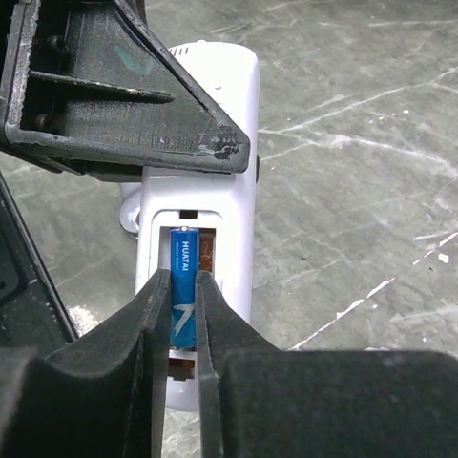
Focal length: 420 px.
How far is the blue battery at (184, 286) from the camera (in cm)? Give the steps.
Real size ~ 4.2 cm
Edge pixels: (184, 227), (184, 348)
Apparent size = 348 - 227 = 121 px
Depth = focal length * real size / apparent size = 420 * 4.2 / 121 = 14.6 cm
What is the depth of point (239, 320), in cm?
9.5
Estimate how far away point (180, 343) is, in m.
0.14
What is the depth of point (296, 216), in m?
0.32
